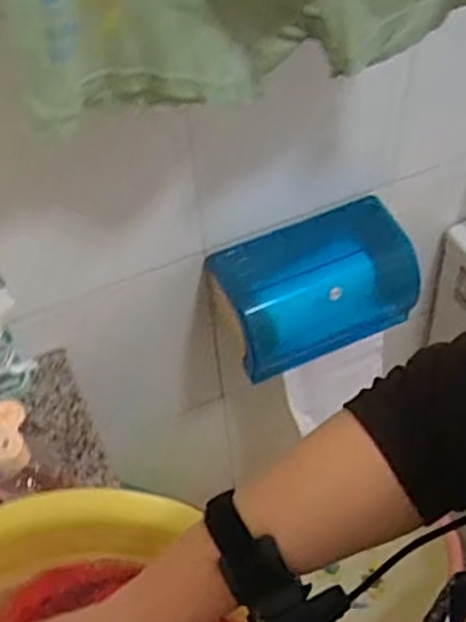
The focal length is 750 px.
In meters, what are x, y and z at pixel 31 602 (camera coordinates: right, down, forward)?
(-0.170, 0.246, 0.620)

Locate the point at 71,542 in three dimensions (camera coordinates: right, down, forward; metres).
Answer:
(-0.133, 0.191, 0.610)

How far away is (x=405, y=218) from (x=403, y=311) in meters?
0.154

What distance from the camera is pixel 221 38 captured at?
514mm

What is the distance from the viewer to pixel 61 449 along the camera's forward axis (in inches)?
32.67

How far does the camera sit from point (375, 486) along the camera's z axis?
42.1 centimetres

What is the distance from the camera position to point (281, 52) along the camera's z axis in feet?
1.819

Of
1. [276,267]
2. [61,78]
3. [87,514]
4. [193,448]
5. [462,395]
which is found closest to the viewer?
[462,395]

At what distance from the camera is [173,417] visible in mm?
1189

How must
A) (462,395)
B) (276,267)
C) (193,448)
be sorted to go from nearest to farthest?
(462,395) < (276,267) < (193,448)

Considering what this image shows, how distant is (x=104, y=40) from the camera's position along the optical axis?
48.2 cm

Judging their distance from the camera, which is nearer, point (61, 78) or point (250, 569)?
point (250, 569)

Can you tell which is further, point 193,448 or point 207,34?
point 193,448

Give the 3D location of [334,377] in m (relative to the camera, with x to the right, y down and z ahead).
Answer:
(0.140, 0.091, 1.022)

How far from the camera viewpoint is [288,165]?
839mm

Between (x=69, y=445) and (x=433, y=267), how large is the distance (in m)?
0.589

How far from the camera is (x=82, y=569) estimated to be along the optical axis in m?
0.629

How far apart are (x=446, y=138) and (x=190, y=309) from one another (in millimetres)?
398

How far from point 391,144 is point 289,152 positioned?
140 millimetres

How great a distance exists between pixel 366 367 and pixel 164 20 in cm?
63.9

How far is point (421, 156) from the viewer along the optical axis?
3.034 ft

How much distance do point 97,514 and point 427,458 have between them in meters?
0.300

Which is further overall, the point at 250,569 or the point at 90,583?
the point at 90,583
